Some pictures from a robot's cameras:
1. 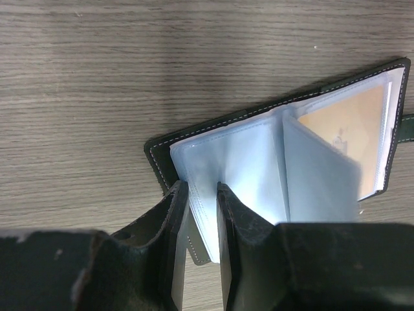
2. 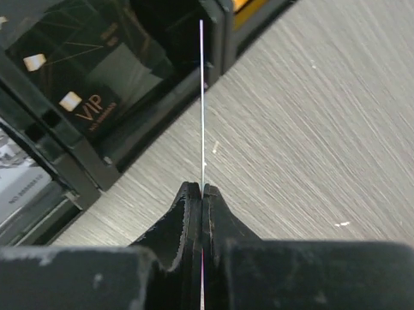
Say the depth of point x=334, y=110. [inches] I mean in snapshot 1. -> Looks like 5.6 inches.
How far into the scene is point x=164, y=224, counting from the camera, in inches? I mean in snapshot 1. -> The depth is 3.3 inches.
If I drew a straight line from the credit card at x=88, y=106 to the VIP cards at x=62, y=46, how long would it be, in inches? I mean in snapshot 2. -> roughly 1.6 inches
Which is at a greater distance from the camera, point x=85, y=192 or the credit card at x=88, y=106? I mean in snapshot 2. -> Farther: the credit card at x=88, y=106
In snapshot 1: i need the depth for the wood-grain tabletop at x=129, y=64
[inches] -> I'd say 4.5 inches.
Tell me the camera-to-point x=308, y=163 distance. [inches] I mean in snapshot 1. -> Close to 5.4 inches.
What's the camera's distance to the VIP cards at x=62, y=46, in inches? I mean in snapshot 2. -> About 8.6 inches from the camera.
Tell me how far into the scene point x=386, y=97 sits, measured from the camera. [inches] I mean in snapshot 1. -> 5.8 inches or so.
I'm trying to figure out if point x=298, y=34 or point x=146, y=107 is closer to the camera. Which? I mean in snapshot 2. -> Point x=146, y=107, by the look of it.
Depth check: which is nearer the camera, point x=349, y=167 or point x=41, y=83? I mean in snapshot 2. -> I'd say point x=41, y=83.
